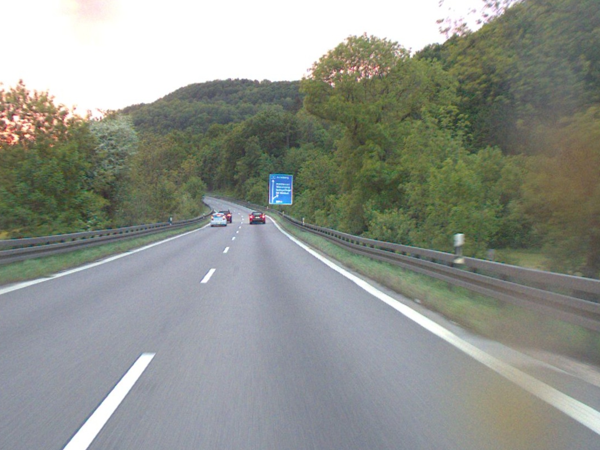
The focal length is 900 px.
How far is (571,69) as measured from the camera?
39622mm

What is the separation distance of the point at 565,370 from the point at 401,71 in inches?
2802

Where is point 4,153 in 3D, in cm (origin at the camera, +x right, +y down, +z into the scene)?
(-1804, -413, 5427)

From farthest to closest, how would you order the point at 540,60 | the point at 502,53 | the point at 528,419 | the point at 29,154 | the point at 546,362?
the point at 29,154 > the point at 502,53 > the point at 540,60 > the point at 546,362 > the point at 528,419

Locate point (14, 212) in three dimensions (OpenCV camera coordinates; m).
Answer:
(-15.93, -0.65, 49.65)

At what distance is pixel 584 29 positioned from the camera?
120ft

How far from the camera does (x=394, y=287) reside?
21235 millimetres

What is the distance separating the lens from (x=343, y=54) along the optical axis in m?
79.1

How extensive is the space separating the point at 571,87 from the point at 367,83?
42.1m

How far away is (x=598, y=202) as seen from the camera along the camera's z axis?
30518mm

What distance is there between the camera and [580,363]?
10.4m

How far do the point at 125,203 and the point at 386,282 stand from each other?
48243mm

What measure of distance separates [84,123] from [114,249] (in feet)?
66.1

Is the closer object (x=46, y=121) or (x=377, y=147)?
(x=46, y=121)

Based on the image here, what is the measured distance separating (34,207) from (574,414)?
157ft

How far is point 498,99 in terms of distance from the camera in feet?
127

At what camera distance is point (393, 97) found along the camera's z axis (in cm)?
7660

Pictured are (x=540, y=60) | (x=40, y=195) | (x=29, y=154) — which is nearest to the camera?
(x=540, y=60)

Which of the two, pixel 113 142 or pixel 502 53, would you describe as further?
pixel 113 142

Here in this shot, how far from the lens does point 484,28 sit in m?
39.2

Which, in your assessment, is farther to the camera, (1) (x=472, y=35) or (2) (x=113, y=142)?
(2) (x=113, y=142)

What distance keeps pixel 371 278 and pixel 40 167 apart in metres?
33.6

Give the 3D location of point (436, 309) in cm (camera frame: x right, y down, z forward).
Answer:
(248, 147, 1637)
